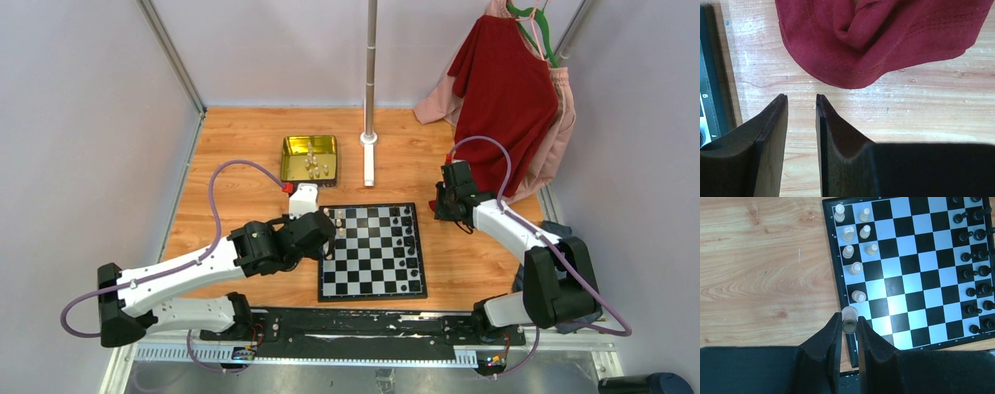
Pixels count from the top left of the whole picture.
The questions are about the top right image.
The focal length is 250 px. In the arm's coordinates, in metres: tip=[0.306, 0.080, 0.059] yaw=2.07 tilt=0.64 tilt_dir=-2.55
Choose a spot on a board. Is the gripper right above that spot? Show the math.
Board: at (709, 63)
Spot straight below the gripper: (807, 81)
Offset right in the picture ≈ -0.067 m
Offset up in the picture ≈ 0.016 m
Picture right, in the arm's axes = (cos(yaw), sin(yaw)) = (cos(2.07), sin(2.07)) = (-0.479, 0.878)
Picture up, in the arm's axes = (-sin(yaw), cos(yaw)) = (-0.878, -0.479)
Move = offset right × picture right + offset up × picture up = -0.067 × (-0.479, 0.878) + 0.016 × (-0.878, -0.479) = (0.018, -0.066) m
Goal = tip + move = (0.306, 0.080) + (0.018, -0.066) = (0.324, 0.014) m
Length of the move = √(0.018² + (-0.066)²) = 0.068 m
Lined up (within 0.02 m)? 0.068 ≥ 0.02, so no
